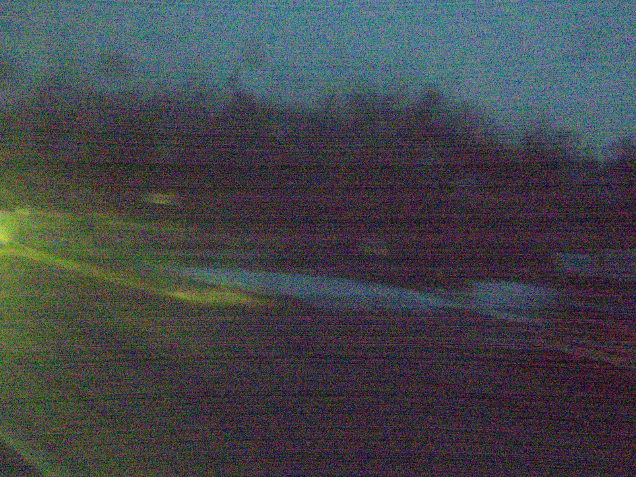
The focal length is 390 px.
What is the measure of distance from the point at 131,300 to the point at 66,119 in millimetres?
5211

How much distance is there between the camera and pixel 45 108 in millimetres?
9191

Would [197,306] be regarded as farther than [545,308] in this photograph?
Yes

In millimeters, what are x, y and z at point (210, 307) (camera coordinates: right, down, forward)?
(-1938, 1203, 7051)

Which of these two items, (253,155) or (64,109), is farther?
(253,155)

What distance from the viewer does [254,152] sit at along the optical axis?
13.9 meters

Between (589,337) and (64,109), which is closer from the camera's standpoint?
(589,337)

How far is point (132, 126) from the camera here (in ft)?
35.2

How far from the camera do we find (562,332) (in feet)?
16.1

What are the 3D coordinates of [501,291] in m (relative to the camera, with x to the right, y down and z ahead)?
(7.54, 2.11, 16.03)

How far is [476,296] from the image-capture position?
13505mm

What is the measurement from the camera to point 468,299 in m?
12.4

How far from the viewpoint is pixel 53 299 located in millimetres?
6233

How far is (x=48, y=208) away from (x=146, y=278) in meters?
4.55

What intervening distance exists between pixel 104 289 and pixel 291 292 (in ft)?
13.0

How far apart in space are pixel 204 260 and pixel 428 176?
9.38 meters

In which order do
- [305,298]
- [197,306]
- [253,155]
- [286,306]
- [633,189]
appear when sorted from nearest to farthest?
[197,306], [286,306], [305,298], [253,155], [633,189]

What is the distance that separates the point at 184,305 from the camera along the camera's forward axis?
6958mm

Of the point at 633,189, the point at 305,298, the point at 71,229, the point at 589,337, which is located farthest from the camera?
the point at 633,189

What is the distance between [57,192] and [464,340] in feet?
33.5

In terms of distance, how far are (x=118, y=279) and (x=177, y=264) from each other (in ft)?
12.1

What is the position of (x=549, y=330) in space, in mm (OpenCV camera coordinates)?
(2993, 1143, 5060)

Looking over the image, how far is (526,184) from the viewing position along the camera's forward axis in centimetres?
2539
